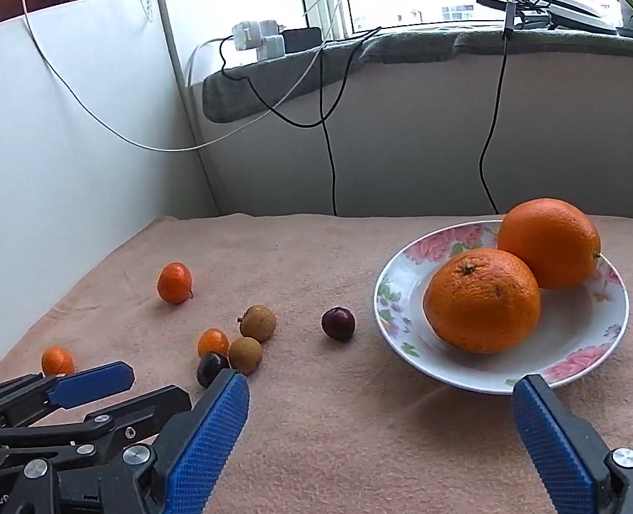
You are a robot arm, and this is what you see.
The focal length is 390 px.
Input: I'm trying to tell which is farther from the camera, the point at column 535, row 401 or the point at column 365, row 475. Reply in plain English.
Output: I'd go with the point at column 365, row 475.
Input: Which is the more distant of the flowered plate at column 596, row 345 and the point at column 128, row 17? Reply in plain English.
Output: It would be the point at column 128, row 17.
Input: Between the flowered plate at column 596, row 345 and the point at column 596, row 421, what's the distance (centimetres)? Reply in plain English.
Output: It comes to 4.6 cm.
Input: From the point at column 128, row 17, how far is the point at column 535, row 401 (centimetres)? Reply in plain English.
Output: They're about 69.6 cm apart.
Input: Distance of the point at column 596, row 421 from the lens (centimetres)? Reply in plain English.
Output: Its depth is about 16.1 cm.
Input: Is the point at column 396, row 272 or is the point at column 520, row 9 the farther one from the camera? Reply in plain English.
Output: The more distant is the point at column 520, row 9.
Input: What's the camera's distance to the point at column 335, row 509 (centimetres)? Reply in plain English.
Output: Looks like 17.0 cm.
